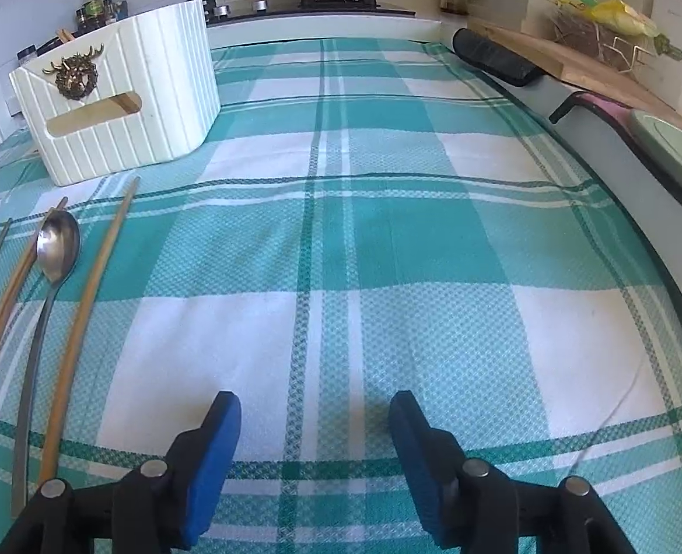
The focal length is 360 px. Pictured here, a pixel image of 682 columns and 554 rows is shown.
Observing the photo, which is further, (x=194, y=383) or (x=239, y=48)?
(x=239, y=48)

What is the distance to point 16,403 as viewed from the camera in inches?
4.29

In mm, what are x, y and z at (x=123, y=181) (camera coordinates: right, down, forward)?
(-166, -78, 234)

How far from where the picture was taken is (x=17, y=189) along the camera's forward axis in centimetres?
25.5

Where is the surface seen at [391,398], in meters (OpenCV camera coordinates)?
(0.019, 0.044, 0.124)

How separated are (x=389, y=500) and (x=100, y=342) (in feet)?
0.459

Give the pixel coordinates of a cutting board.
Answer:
[581, 57]

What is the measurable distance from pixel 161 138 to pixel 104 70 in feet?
0.241

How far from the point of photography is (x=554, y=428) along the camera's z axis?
0.111m

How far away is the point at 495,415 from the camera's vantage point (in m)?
0.117

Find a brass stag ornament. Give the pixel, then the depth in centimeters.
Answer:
(72, 70), 17.1 centimeters

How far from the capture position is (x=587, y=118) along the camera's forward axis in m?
0.211

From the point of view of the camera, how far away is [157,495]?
0.059 m

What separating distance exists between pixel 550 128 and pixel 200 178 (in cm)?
30.4

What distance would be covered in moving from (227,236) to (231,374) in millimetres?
84

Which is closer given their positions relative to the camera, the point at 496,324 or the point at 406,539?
the point at 406,539

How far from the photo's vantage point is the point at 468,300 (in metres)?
0.154

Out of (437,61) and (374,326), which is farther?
(437,61)

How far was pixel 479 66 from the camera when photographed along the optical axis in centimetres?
39.2
